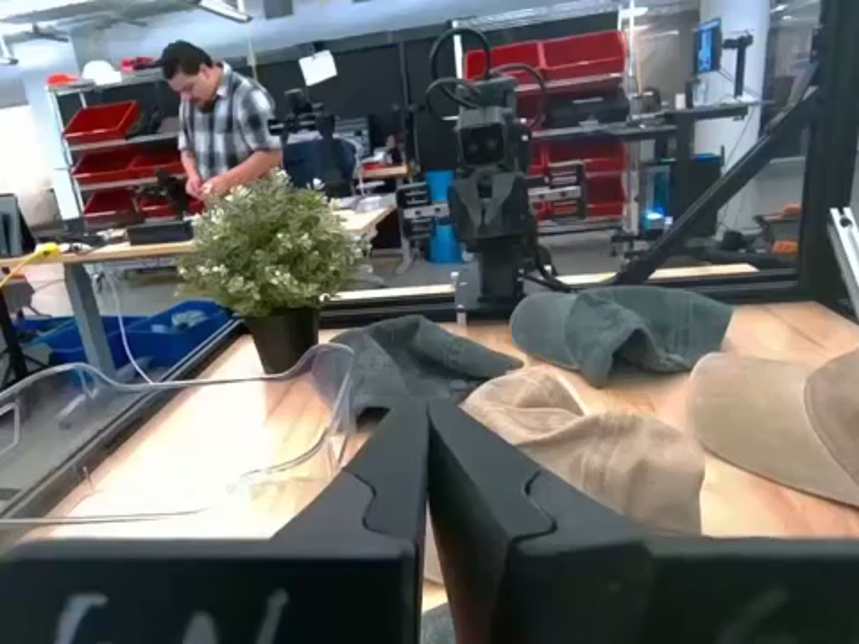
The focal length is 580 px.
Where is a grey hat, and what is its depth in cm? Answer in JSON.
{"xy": [616, 328], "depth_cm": 54.6}
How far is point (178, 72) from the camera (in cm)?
281.4
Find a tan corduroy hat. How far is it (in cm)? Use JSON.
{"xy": [827, 428], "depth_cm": 37.3}
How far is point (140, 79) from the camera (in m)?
5.00
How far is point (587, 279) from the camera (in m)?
0.86
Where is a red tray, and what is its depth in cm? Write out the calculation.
Location: (101, 124)
Edge pixels: (67, 128), (137, 118)
Size in pixels = √((137 − 67)² + (128 − 118)²) = 71 px
True size ≈ 61.5 cm
Distance from the camera = focal length × true size ÷ size in pixels = 580 × 61.5 ÷ 71 = 502.4 cm
